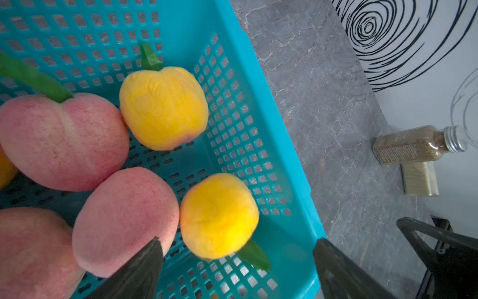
**Question:** Is the gripper more to the left than the yellow peach is? True or false?
**Answer:** False

**Question:** Along the approach vector, what's the offset from the TCP to the yellow peach? Give it in centimetres. A rough figure will do.
**Answer:** 4 cm

